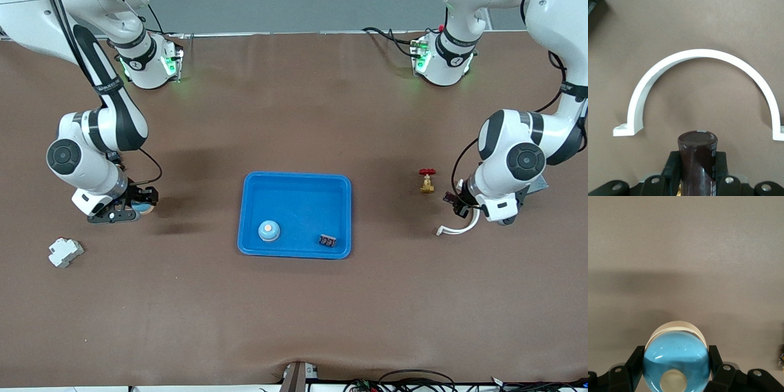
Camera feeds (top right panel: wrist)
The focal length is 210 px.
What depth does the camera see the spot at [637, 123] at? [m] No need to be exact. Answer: 0.25 m from the camera.
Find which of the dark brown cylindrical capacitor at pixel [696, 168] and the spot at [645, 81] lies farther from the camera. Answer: It's the spot at [645, 81].
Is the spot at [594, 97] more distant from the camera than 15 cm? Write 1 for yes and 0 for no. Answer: 1
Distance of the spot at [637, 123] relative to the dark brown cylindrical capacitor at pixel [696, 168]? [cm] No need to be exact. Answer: Best guess: 12 cm.
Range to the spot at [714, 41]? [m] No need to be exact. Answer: Maybe 0.22 m.
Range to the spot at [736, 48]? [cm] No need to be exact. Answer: It's roughly 22 cm from the lens.
